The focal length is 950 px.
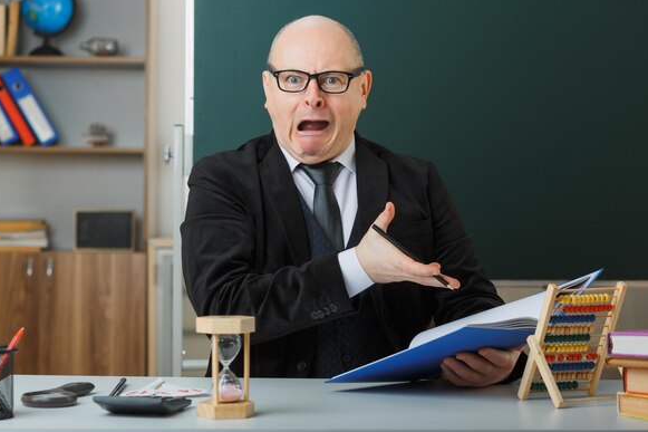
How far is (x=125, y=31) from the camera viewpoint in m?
4.78

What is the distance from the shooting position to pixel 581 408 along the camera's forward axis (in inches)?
57.0

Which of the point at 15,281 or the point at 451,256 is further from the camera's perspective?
the point at 15,281

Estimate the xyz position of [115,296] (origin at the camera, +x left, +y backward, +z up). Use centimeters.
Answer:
(97, -443, -37)

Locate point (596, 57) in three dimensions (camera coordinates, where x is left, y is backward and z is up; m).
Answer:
(-0.86, -3.02, 0.50)

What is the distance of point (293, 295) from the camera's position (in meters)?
1.75

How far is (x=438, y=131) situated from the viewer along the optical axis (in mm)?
2999

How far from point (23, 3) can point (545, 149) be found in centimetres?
282

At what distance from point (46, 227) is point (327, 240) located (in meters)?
2.97

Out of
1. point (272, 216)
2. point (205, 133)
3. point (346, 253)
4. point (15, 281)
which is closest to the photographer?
point (346, 253)

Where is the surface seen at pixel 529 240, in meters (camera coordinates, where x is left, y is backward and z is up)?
(-0.65, -3.02, -0.08)

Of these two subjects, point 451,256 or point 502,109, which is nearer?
point 451,256

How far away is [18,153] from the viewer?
480 centimetres

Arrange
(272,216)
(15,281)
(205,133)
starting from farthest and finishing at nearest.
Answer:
1. (15,281)
2. (205,133)
3. (272,216)

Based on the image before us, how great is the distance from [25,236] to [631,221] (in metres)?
2.85

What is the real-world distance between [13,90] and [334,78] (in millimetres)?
2887

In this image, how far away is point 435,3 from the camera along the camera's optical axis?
2997mm

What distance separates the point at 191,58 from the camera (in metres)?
2.96

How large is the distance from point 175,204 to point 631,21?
160 cm

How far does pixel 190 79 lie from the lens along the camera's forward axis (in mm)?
2957

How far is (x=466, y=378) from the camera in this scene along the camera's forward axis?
1.61m

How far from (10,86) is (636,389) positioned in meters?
3.85

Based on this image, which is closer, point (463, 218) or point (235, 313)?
point (235, 313)
